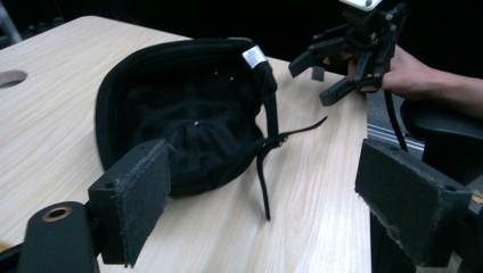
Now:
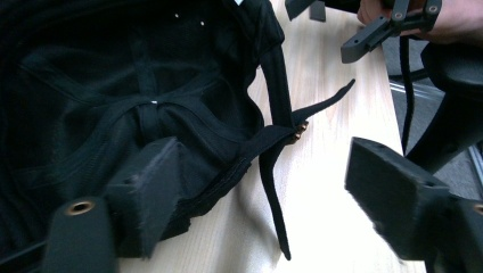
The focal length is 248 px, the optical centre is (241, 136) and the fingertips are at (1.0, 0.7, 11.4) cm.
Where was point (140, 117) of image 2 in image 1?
[187, 131]
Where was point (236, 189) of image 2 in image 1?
[242, 181]
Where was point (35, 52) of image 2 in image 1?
[134, 90]
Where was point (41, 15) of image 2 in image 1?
[144, 70]
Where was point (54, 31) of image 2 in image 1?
[146, 78]
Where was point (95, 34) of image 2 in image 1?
[166, 81]
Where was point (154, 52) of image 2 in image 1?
[199, 95]
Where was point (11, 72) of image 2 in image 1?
[122, 99]
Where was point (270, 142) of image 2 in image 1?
[262, 143]
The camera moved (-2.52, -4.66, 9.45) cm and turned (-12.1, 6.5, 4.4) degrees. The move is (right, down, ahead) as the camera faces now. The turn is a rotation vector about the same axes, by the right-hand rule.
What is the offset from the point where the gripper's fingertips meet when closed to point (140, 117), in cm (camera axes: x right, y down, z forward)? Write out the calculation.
Match in image 1: (187, 131)
Lens distortion: small
Without the rotation = (187, 131) rotated by (12.1, -6.5, -4.4) degrees = (152, 82)
Shift in y = 82 - 117 = -35 px
Pixels from centre = 82 - 136 = -54 px
Depth = (focal length × move down - pixels from centre × move ahead) / shift = (248 × (-4.66) - (-54) × 9.45) / (-35) = (-1155.68 - (-510.3)) / (-35) = -645.38 / (-35) = 18.4 cm
Right of the camera = (x - centre x) × depth / focal length = (140 - 241) × 18.4 / 248 = -7.5 cm
Down from the camera = (y - centre y) × depth / focal length = (117 - 136) × 18.4 / 248 = -1.4 cm
Offset = (right, down, depth) - fingertips = (-7.5, -1.4, 18.4) - (1.0, 0.7, 11.4) = (-8.5, -2.1, 7.0) cm
Would closing now pinch that exact spot? no
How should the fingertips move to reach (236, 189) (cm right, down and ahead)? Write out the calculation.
Match in image 1: (242, 181)
Lens distortion: small
Without the rotation = (242, 181) rotated by (12.1, -6.5, -4.4) degrees = (215, 129)
Shift in y = 129 - 189 = -60 px
Pixels from centre = 129 - 136 = -7 px
Depth = (focal length × move down - pixels from centre × move ahead) / shift = (248 × (-4.66) - (-7) × 9.45) / (-60) = (-1155.68 - (-66.15)) / (-60) = -1089.53 / (-60) = 18.2 cm
Right of the camera = (x - centre x) × depth / focal length = (236 - 241) × 18.2 / 248 = -0.4 cm
Down from the camera = (y - centre y) × depth / focal length = (189 - 136) × 18.2 / 248 = 3.9 cm
Offset = (right, down, depth) - fingertips = (-0.4, 3.9, 18.2) - (1.0, 0.7, 11.4) = (-1.4, 3.2, 6.8) cm
Would closing now pinch that exact spot? no
